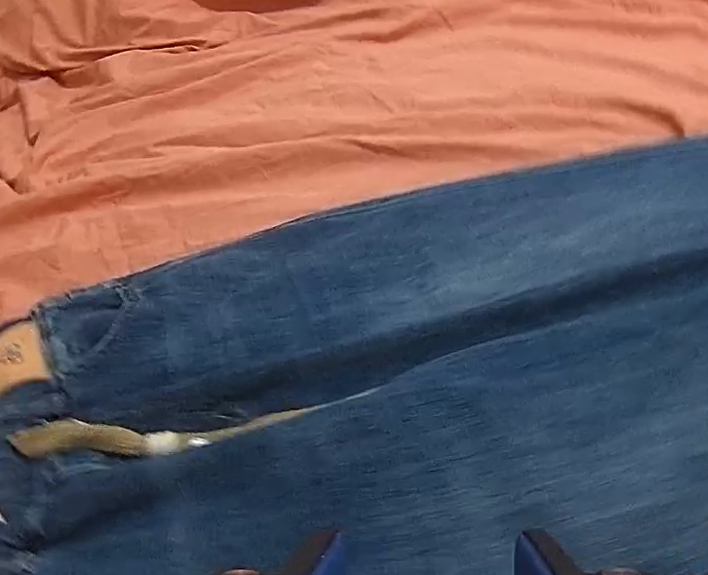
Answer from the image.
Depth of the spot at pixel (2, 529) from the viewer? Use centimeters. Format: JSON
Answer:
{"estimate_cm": 32.7}
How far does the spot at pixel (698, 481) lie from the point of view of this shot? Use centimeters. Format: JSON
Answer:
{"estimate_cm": 31.6}
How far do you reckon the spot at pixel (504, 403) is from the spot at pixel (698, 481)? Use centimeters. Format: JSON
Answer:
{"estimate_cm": 10.6}
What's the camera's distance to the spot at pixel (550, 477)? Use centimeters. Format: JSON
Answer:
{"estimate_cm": 32.5}
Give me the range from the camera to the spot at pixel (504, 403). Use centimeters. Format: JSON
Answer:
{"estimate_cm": 35.5}
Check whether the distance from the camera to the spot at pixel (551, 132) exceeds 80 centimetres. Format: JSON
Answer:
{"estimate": false}
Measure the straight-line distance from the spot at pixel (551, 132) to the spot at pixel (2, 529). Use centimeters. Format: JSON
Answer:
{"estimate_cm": 54.5}
